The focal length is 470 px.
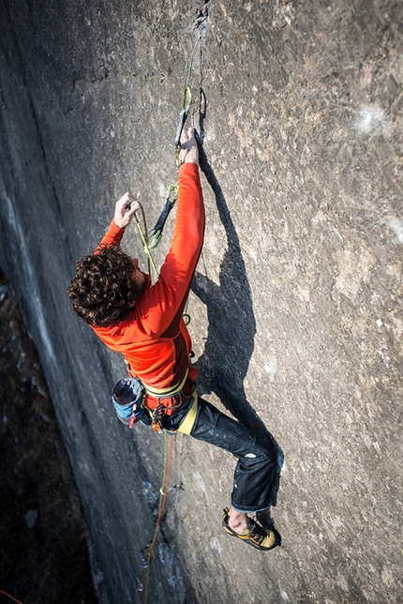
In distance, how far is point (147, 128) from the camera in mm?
2258

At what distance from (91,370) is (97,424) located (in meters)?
0.53

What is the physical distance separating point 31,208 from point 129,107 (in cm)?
213

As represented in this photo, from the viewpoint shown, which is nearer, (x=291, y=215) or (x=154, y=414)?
(x=291, y=215)

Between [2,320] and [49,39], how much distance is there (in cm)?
390

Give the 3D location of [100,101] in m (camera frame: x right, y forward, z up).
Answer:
(-0.54, 2.55, 1.08)

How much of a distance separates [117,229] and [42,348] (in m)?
3.66

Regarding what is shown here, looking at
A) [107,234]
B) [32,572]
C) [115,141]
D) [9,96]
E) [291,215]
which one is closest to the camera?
[291,215]

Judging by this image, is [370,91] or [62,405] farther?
[62,405]

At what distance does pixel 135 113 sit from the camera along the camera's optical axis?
230 centimetres

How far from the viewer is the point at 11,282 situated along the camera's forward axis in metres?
5.89

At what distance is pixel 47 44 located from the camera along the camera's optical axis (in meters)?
2.80

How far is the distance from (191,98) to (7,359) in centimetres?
457

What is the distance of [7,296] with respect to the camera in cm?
604

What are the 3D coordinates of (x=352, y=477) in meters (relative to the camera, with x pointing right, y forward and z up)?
(0.58, 1.80, -0.67)

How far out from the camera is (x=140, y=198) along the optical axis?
8.29 feet

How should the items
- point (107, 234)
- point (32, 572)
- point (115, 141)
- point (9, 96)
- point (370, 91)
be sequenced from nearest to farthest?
point (370, 91) < point (107, 234) < point (115, 141) < point (9, 96) < point (32, 572)

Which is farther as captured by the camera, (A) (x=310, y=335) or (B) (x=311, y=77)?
(A) (x=310, y=335)

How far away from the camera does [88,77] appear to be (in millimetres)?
2566

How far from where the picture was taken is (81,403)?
4.41 metres

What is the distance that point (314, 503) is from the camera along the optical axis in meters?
2.05

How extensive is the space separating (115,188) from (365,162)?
173cm

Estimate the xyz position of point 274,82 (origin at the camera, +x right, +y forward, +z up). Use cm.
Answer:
(23, 152, 71)
